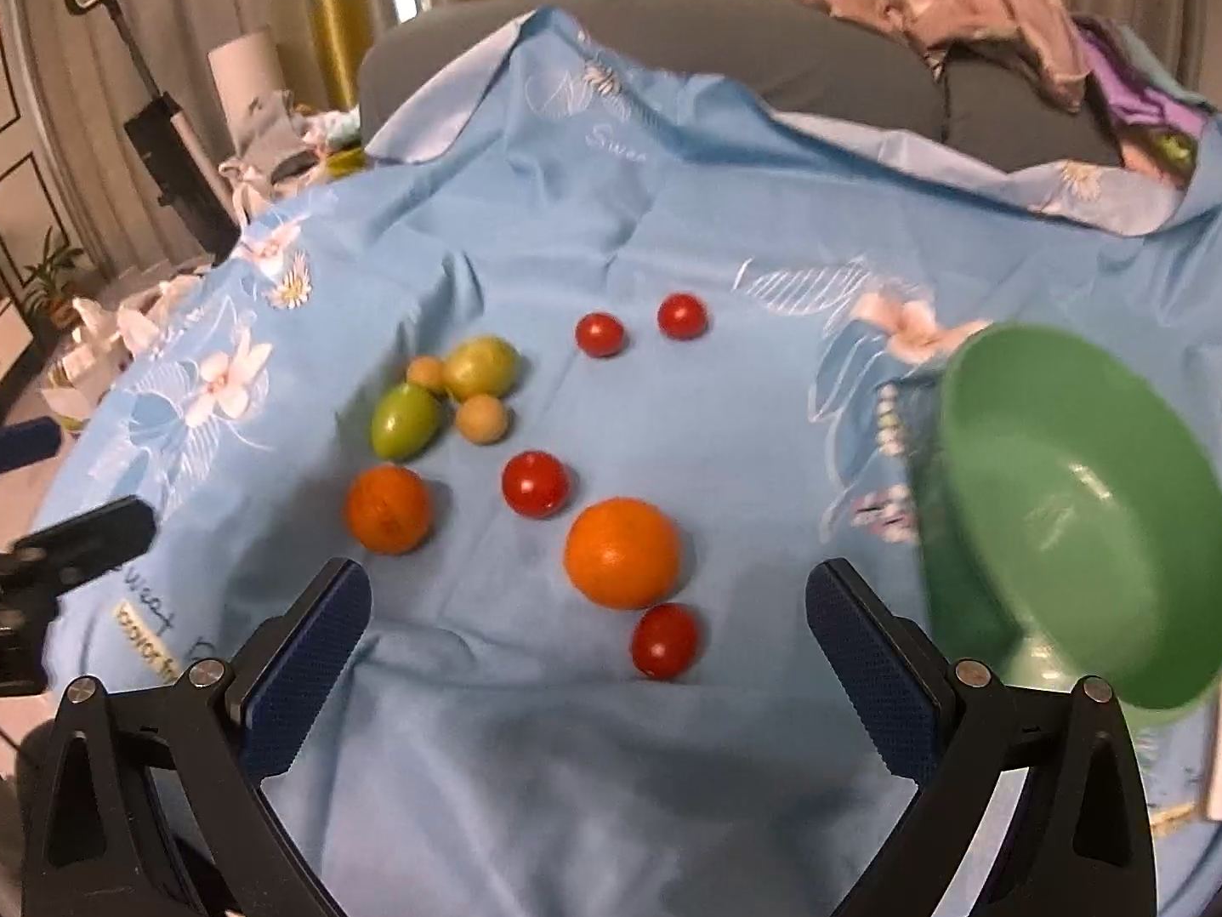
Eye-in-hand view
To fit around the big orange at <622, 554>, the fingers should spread 4 cm.
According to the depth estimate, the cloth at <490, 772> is 14 cm from the camera.
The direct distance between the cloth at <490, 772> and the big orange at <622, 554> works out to 9 cm.
